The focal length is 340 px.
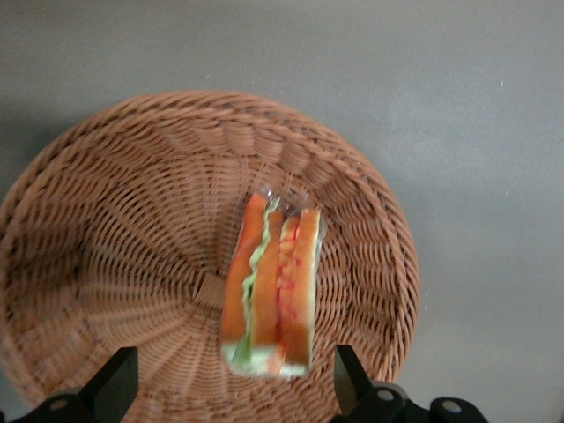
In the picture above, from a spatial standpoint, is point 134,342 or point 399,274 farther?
point 134,342

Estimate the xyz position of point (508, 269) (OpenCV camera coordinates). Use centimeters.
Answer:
(20.1, 4.8, 30.3)

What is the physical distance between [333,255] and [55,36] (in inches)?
9.80

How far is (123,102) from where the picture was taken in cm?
19.9

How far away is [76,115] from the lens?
0.796 feet

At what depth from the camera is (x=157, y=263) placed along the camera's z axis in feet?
0.849

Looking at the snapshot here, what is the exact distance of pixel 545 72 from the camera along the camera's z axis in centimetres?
26.4

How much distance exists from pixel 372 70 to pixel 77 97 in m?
0.213

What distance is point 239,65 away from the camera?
244 millimetres

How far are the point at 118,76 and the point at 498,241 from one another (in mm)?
331

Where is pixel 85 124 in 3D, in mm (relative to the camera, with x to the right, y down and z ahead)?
(-115, -53, 197)

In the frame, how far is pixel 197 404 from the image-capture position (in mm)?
289

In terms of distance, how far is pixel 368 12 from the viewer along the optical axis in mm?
243

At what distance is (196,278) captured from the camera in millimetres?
266

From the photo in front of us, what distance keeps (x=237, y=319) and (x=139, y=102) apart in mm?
138

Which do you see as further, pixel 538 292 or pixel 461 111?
pixel 538 292

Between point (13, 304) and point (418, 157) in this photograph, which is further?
point (418, 157)

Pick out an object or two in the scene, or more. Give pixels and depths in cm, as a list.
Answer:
- sandwich (273,282): 19.1 cm
